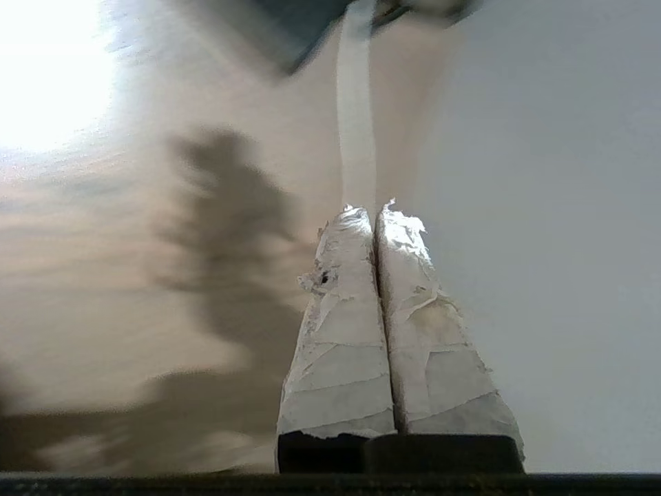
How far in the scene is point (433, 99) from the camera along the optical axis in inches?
23.11

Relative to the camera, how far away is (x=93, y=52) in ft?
1.46

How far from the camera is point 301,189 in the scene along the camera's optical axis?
58.7cm

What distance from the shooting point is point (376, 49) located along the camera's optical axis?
0.56 metres

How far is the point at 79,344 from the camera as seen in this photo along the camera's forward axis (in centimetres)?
52.5

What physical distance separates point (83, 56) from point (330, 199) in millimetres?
324

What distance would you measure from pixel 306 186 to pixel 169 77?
20.7 cm

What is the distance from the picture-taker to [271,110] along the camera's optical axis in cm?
54.0

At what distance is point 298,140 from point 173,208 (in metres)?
0.17

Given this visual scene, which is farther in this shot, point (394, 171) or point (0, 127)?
point (394, 171)

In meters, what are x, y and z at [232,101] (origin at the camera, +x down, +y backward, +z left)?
(-0.171, -0.518, 0.114)

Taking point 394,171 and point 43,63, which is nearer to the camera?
point 43,63

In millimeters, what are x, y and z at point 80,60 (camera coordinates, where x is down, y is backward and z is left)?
(-187, -443, 250)

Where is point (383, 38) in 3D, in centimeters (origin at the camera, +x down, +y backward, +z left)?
(-26.3, -55.5, -6.7)

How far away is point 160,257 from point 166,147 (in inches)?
5.12

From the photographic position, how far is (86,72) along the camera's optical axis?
449 mm

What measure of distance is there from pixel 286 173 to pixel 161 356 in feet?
0.94

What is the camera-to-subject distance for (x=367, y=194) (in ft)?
2.07

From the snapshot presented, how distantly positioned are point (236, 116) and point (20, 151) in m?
0.22

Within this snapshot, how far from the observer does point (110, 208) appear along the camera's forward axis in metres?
0.50
